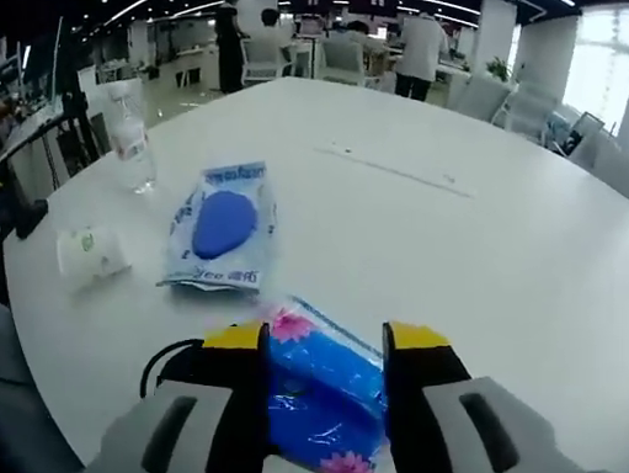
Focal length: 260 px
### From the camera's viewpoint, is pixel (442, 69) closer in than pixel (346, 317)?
no

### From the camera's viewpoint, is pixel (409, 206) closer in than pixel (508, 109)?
yes

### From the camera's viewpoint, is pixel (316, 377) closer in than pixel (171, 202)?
yes

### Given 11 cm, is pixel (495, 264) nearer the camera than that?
no

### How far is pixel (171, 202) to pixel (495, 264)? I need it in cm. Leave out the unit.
45.3

